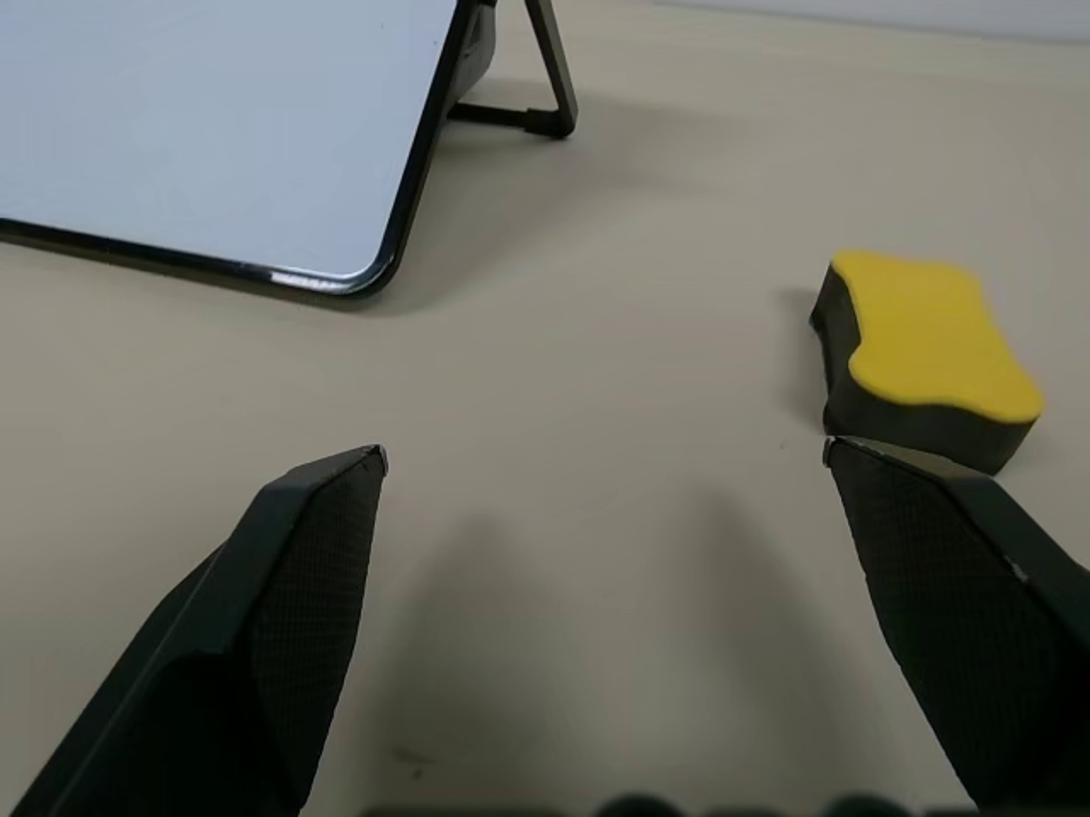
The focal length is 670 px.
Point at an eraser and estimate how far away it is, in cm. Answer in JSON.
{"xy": [927, 356], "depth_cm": 14.6}
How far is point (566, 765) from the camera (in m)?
0.101
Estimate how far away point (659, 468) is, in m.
0.142
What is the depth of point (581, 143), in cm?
25.2
